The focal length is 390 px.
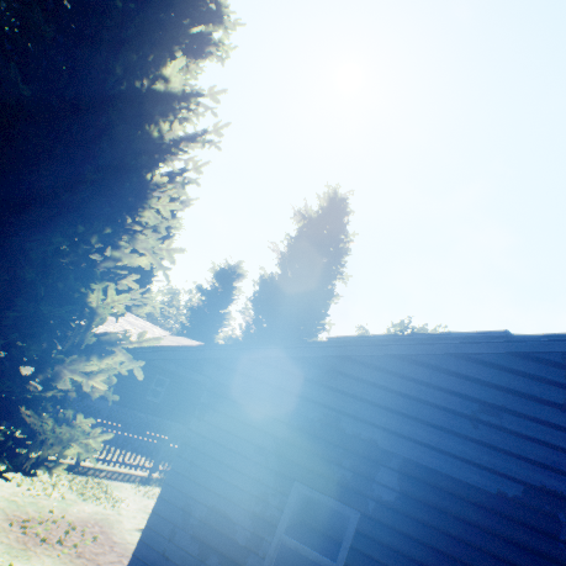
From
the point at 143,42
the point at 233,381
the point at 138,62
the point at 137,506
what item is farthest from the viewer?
the point at 137,506

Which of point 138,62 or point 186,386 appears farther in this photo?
point 186,386

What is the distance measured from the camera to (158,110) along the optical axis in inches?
351

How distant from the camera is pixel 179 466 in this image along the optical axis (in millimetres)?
6349

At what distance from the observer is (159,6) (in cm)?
864

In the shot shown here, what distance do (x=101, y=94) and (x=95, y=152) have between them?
1.09m

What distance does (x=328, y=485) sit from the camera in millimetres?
5532

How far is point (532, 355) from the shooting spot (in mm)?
5470

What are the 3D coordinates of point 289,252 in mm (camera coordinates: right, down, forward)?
(570, -2546, 36201)

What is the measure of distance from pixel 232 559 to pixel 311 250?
30689 mm

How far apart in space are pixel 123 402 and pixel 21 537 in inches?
632

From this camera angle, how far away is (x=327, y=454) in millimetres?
5724

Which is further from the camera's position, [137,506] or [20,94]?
[137,506]

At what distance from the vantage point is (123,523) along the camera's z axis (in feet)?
33.6

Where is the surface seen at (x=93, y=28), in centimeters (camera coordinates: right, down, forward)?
(-318, -420, 704)

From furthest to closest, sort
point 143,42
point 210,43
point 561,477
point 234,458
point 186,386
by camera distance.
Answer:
point 186,386
point 210,43
point 143,42
point 234,458
point 561,477

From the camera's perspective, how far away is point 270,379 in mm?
6520

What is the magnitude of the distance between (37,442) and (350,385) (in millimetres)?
5716

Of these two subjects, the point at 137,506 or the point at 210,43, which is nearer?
the point at 210,43

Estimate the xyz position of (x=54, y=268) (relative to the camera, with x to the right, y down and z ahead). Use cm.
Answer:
(-384, -20, 670)

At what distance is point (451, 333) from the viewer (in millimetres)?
14951

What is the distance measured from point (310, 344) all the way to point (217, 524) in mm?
3124

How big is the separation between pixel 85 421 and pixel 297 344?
3846mm
